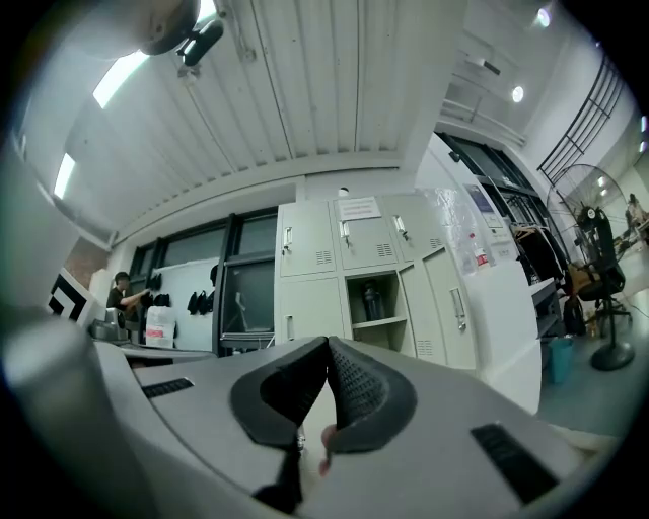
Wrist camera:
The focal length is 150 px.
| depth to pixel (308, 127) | 51.7 in |
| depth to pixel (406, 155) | 58.4 in |
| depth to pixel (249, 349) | 50.1 in |
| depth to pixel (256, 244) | 67.4 in |
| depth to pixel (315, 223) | 32.5 in |
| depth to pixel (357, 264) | 28.4 in |
